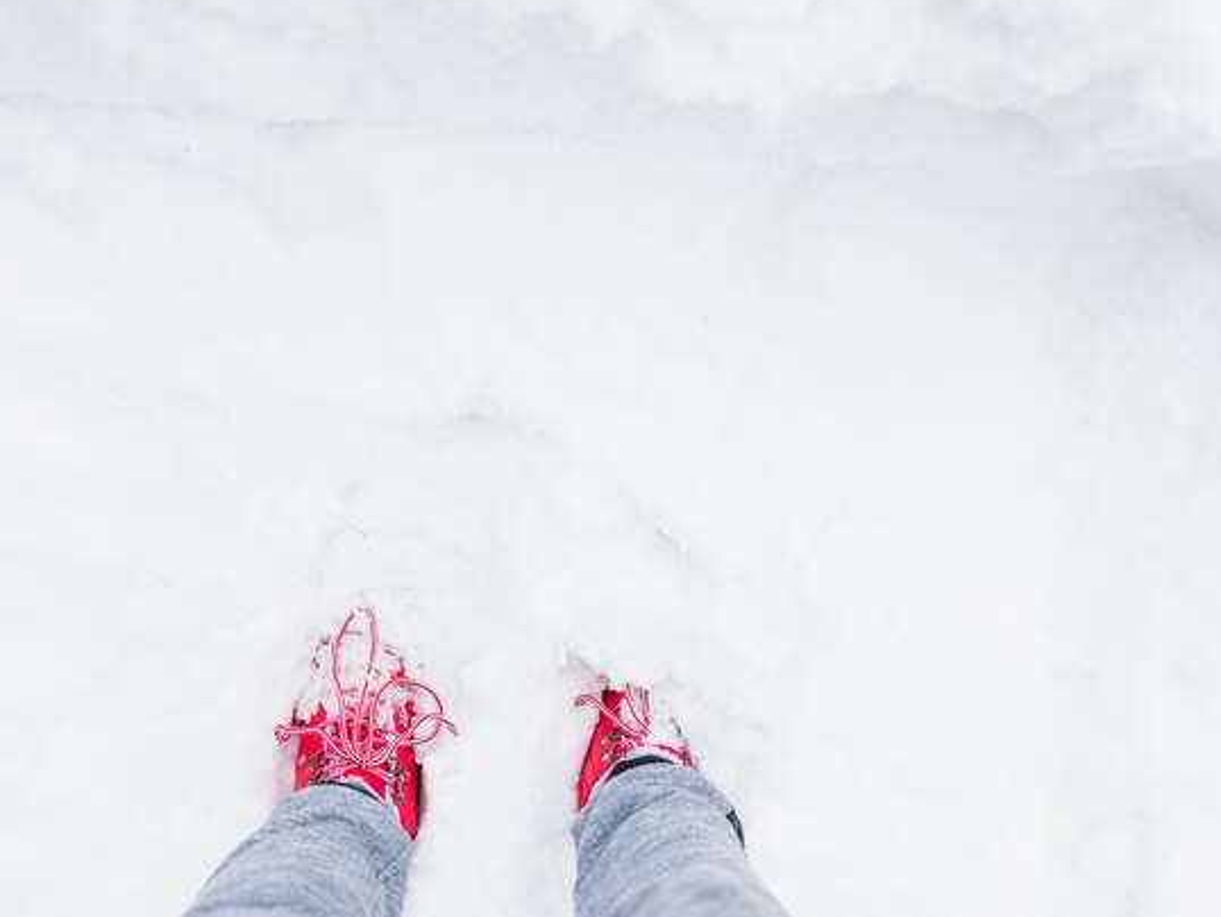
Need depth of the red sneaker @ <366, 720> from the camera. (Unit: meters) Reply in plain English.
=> The red sneaker @ <366, 720> sits 1.126 m from the camera.
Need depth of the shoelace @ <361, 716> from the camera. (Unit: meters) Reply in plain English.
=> The shoelace @ <361, 716> sits 1.127 m from the camera.
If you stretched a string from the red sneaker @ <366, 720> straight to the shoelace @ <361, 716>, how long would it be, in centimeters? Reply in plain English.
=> The segment joining the red sneaker @ <366, 720> and the shoelace @ <361, 716> has a length of 0.5 cm.
